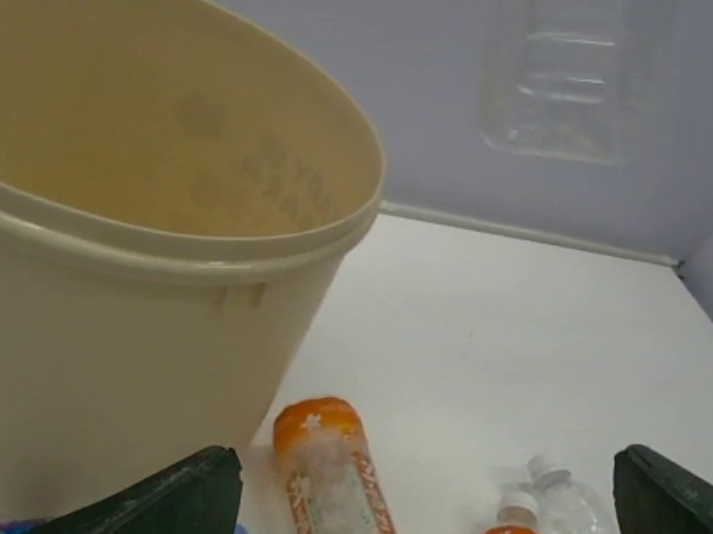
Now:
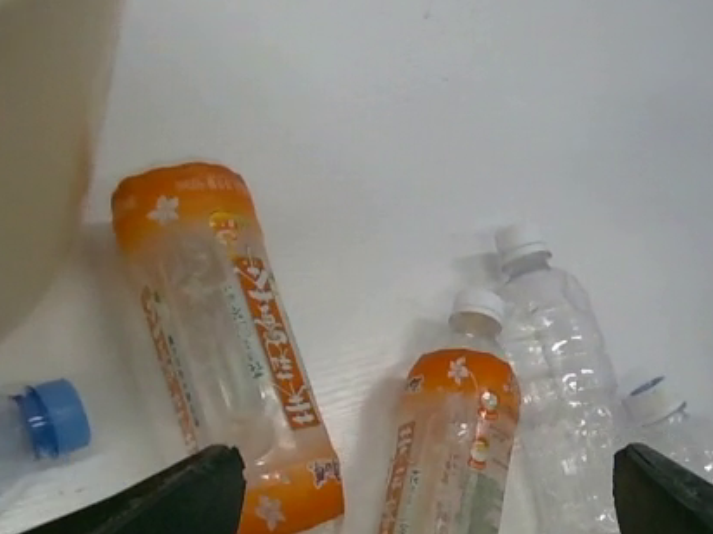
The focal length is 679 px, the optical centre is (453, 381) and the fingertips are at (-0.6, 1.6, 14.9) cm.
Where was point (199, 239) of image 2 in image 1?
[332, 438]
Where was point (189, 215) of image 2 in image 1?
[327, 424]
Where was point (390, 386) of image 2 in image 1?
out of view
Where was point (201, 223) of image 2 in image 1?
[334, 429]
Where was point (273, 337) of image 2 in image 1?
[377, 503]
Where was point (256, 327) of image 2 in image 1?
[366, 494]
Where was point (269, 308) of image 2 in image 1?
[373, 486]
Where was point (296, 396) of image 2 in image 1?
out of view
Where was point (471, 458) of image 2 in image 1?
out of view
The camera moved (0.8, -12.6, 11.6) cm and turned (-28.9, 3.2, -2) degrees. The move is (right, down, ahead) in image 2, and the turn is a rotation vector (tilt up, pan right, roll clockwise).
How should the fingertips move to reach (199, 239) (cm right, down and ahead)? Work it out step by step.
In image 1: (332, 438)
Lens distortion: small
Corrected for the turn = (332, 438) rotated by (28.9, -3.2, 2) degrees = (283, 70)
Disparity in y = 70 - 239 = -169 px
Pixels from centre = 70 - 381 = -311 px
Depth = (focal length * move down - pixels from centre * move ahead) / disparity = (679 * (-12.6) - (-311) * 11.6) / (-169) = (-8555.4 - (-3607.6)) / (-169) = -4947.8 / (-169) = 29.3 cm
Right of the camera = (x - centre x) * depth / focal length = (199 - 453) * 29.3 / 679 = -11.0 cm
Down from the camera = (y - centre y) * depth / focal length = (239 - 381) * 29.3 / 679 = -6.1 cm
Offset = (right, down, depth) - fingertips = (-11.0, -6.1, 29.3) - (-0.6, 1.6, 14.9) = (-10.4, -7.7, 14.4) cm
Would the fingertips close on that exact spot? no
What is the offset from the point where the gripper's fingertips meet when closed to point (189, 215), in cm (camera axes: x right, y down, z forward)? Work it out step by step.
In image 1: (327, 424)
Lens distortion: small
Corrected for the turn = (327, 424) rotated by (28.9, -3.2, 2) degrees = (276, 52)
Disparity in y = 52 - 215 = -163 px
Pixels from centre = 52 - 381 = -329 px
Depth = (focal length * move down - pixels from centre * move ahead) / disparity = (679 * (-12.6) - (-329) * 11.6) / (-163) = (-8555.4 - (-3816.4)) / (-163) = -4739 / (-163) = 29.1 cm
Right of the camera = (x - centre x) * depth / focal length = (189 - 453) * 29.1 / 679 = -11.3 cm
Down from the camera = (y - centre y) * depth / focal length = (215 - 381) * 29.1 / 679 = -7.1 cm
Offset = (right, down, depth) - fingertips = (-11.3, -7.1, 29.1) - (-0.6, 1.6, 14.9) = (-10.7, -8.7, 14.2) cm
Would the fingertips close on that exact spot? no
